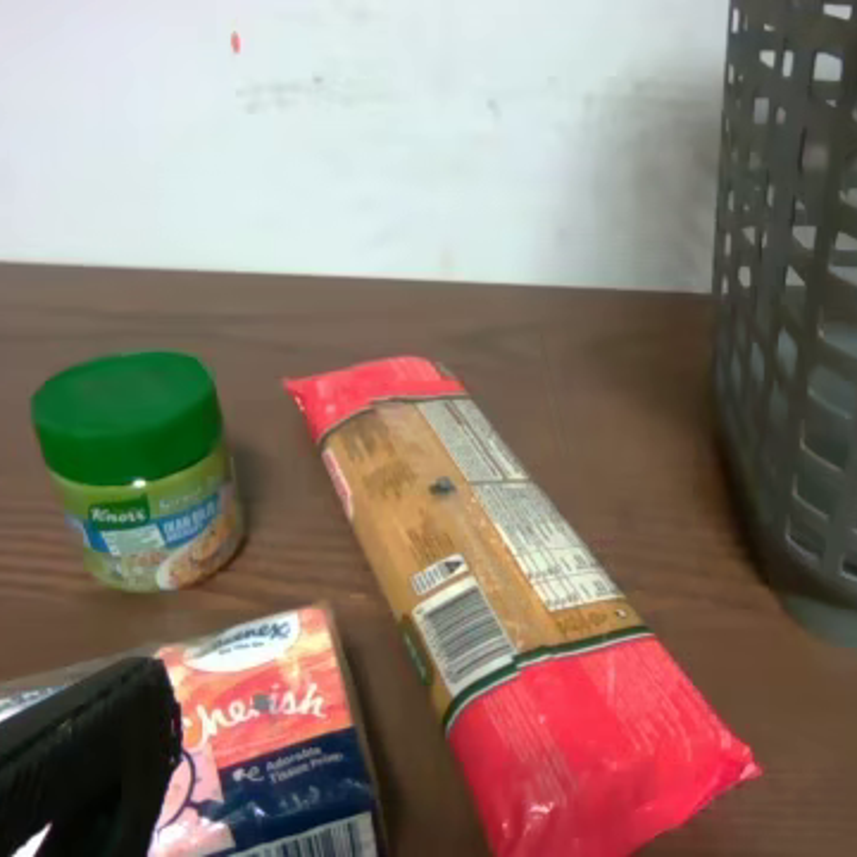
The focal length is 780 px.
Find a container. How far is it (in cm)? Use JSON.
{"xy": [124, 408], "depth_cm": 29.1}
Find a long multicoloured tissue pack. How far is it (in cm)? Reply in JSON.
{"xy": [272, 784], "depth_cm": 20.2}
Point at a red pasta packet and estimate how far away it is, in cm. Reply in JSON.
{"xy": [596, 748], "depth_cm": 23.9}
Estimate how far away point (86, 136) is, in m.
0.559
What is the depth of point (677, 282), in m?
0.619
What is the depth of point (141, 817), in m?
0.088
